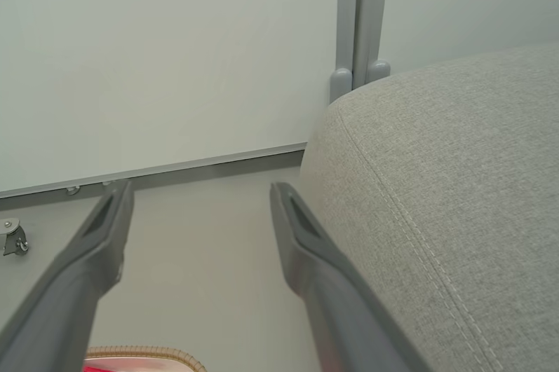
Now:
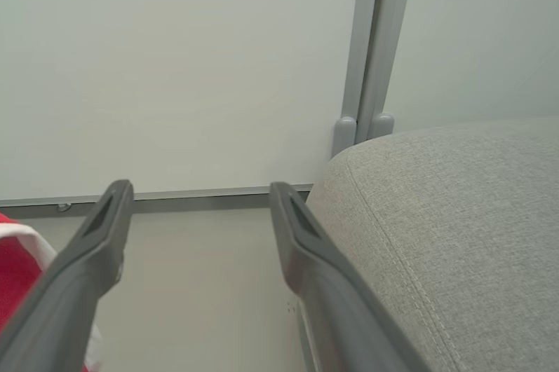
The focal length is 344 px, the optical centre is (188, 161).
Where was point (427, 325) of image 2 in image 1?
[418, 255]
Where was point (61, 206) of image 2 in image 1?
[70, 189]
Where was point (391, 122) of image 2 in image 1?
[387, 68]
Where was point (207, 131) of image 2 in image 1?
[202, 99]
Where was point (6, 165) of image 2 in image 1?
[11, 155]
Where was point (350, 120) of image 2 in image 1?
[345, 72]
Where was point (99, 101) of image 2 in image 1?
[92, 80]
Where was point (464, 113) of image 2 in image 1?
[461, 51]
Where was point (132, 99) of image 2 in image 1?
[124, 74]
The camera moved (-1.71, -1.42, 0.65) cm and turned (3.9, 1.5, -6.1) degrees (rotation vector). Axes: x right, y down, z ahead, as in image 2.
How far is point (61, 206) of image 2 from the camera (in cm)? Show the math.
Same point in image 1: (70, 189)
Lens distortion: small
Corrected for the turn = (70, 189) rotated by (-3.9, -1.5, 6.1) degrees = (55, 200)
Parallax in x = 55 - 61 = -6 px, too small to triangulate
Depth by eye ≈ 89.3 cm
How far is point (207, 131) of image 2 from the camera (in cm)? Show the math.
Same point in image 1: (202, 99)
Lens distortion: small
Corrected for the turn = (202, 99) rotated by (-3.9, -1.5, 6.1) degrees = (198, 124)
Parallax in x = 198 - 207 = -9 px, too small to triangulate
Depth by eye ≈ 67.5 cm
